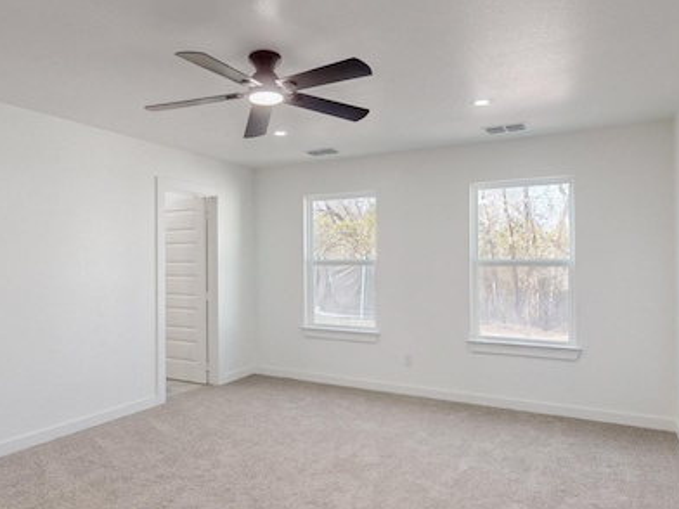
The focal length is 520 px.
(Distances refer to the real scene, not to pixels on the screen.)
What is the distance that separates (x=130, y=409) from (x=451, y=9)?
4114 millimetres

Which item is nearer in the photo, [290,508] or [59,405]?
[290,508]

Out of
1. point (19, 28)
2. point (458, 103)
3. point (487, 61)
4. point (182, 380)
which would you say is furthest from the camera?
point (182, 380)

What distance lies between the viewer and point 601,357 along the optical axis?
14.7ft

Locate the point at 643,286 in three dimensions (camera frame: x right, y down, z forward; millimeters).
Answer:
(2477, 262, 4350)

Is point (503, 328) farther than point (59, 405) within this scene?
Yes

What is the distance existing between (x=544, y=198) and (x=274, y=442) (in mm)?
3175

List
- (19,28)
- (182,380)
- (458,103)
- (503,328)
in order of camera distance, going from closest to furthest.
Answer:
(19,28) < (458,103) < (503,328) < (182,380)

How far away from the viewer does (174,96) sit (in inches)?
137

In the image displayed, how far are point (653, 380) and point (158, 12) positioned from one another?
4429 mm

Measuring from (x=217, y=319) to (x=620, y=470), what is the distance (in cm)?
396

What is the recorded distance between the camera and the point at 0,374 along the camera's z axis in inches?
143

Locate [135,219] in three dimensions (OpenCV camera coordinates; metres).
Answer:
(-1.86, -0.32, 4.72)

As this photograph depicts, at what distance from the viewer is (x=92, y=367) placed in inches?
170

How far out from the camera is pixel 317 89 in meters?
3.38

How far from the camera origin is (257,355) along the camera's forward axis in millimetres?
6281

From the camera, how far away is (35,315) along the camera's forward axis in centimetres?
388

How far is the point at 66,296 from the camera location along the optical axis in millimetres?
4112

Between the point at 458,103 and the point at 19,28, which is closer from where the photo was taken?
the point at 19,28

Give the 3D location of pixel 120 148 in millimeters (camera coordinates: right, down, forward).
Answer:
(-1930, -936, 4559)

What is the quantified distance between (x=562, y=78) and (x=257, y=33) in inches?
75.1

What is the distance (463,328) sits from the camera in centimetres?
506

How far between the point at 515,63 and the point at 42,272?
3.60 metres
